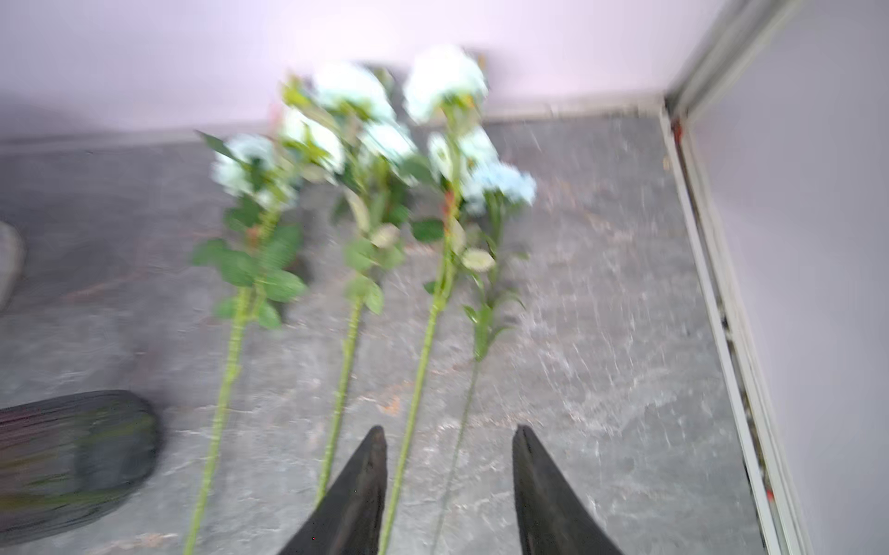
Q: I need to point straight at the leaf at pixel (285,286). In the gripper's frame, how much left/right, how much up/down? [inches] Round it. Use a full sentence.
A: To center the leaf at pixel (285,286) on the tool axis, the gripper moves 7 in to the left and 3 in down.
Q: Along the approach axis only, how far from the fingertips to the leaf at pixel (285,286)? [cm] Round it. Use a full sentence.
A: Measured along the approach axis, the fingertips are short of the leaf at pixel (285,286) by 22 cm.
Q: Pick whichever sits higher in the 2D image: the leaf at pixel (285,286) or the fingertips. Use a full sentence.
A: The leaf at pixel (285,286) is higher in the 2D image.
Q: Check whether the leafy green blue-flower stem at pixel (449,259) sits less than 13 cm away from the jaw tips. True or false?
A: False
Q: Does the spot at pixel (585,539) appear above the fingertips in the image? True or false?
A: False.
